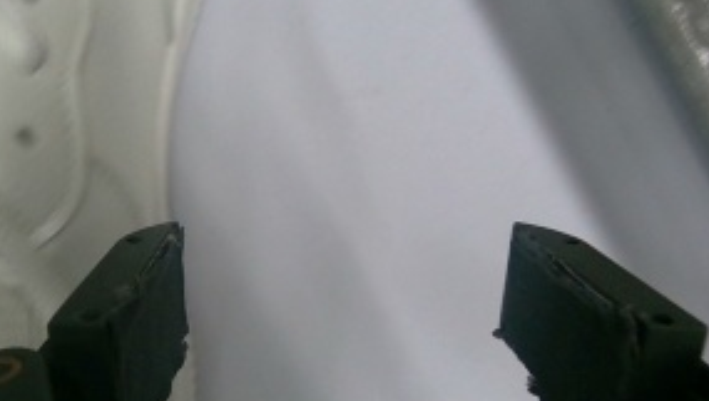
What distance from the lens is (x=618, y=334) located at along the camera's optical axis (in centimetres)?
7.4

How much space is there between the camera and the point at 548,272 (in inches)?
3.58

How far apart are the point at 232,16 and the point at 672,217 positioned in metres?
0.17

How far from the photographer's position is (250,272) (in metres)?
0.19

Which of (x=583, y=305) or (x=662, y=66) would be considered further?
(x=662, y=66)

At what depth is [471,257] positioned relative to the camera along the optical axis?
0.20m

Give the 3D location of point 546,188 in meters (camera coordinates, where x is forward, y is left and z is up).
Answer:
(0.198, -0.067, 0.004)

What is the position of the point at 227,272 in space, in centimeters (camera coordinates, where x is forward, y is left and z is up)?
(18.8, 4.5, -2.6)

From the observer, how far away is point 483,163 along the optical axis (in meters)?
0.20

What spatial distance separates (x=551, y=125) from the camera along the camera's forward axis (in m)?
0.20

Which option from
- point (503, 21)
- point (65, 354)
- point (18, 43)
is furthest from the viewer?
point (503, 21)

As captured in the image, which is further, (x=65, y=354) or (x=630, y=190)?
(x=630, y=190)

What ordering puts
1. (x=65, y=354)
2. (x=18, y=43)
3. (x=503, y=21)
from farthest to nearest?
(x=503, y=21)
(x=18, y=43)
(x=65, y=354)

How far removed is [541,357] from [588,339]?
0.045ft

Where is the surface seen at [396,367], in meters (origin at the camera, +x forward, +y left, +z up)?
(0.193, -0.015, -0.060)

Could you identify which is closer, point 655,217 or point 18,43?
point 18,43

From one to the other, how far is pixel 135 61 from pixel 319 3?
6.8cm

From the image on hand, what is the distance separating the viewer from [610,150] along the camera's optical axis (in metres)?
0.20

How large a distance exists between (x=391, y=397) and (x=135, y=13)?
0.537 feet

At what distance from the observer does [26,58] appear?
6.67 inches

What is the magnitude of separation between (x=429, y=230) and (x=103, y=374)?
0.14m

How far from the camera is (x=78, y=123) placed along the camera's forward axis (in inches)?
6.93
